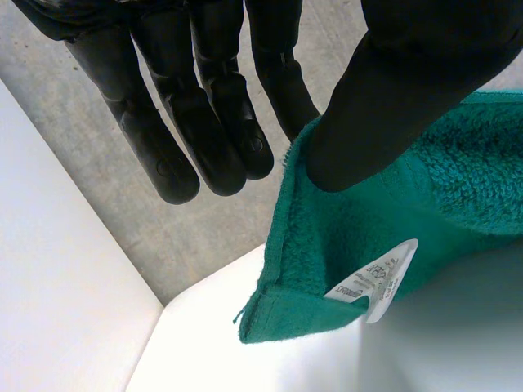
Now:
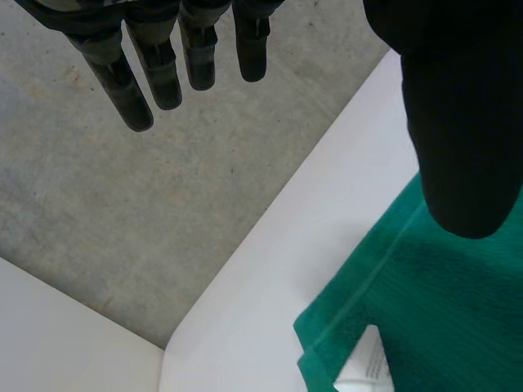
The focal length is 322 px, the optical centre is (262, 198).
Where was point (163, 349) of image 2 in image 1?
[163, 305]
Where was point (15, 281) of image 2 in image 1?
[70, 195]
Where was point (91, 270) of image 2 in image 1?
[131, 212]
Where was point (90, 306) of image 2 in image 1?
[118, 242]
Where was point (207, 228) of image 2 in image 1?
[243, 215]
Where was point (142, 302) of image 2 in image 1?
[162, 257]
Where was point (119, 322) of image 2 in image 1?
[136, 266]
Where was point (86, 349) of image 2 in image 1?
[105, 276]
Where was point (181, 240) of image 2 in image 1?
[217, 217]
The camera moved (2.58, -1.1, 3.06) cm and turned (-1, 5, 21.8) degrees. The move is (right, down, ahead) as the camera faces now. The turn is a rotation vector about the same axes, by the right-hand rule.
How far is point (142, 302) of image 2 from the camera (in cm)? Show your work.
In image 1: (162, 257)
Lens distortion: small
Without the rotation = (162, 257) rotated by (1, -5, -21.8) degrees = (161, 292)
Disparity in x = 161 - 142 = 19 px
Pixels from centre = 161 - 262 = -101 px
Depth = (focal length * move right - pixels from centre * move ahead) / disparity = (322 * 2.58 - (-101) * 3.06) / 19 = (830.76 - (-309.06)) / 19 = 1139.82 / 19 = 60.0 cm
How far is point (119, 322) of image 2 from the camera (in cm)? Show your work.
In image 1: (136, 266)
Lens distortion: small
Without the rotation = (136, 266) rotated by (1, -5, -21.8) degrees = (139, 311)
Disparity in x = 139 - 119 = 20 px
Pixels from centre = 139 - 262 = -123 px
Depth = (focal length * move right - pixels from centre * move ahead) / disparity = (322 * 2.58 - (-123) * 3.06) / 20 = (830.76 - (-376.38)) / 20 = 1207.14 / 20 = 60.4 cm
